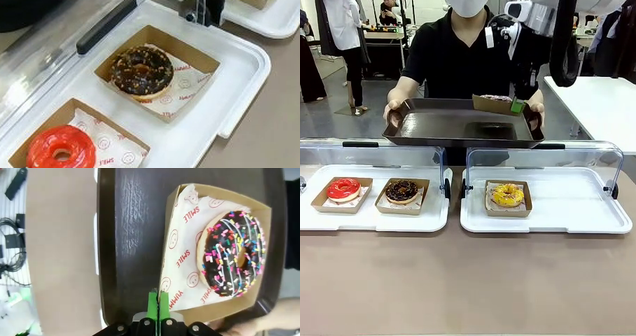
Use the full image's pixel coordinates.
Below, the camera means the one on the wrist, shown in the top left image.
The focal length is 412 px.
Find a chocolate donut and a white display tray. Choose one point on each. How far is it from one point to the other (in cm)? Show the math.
Chocolate donut: pixel (141, 72), depth ≈ 59.7 cm
White display tray: pixel (218, 106), depth ≈ 59.9 cm
Offset across the image ≈ 12.4 cm
Depth offset = 59.9 - 59.7 = 0.2 cm
Straight-line distance = √(offset across the image² + depth offset²) = √(12.4² + 0.2²) = 12.4 cm
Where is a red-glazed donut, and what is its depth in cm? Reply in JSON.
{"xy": [60, 157], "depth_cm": 50.8}
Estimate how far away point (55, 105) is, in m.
0.577
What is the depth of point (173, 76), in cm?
60.4
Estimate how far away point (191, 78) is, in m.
0.624
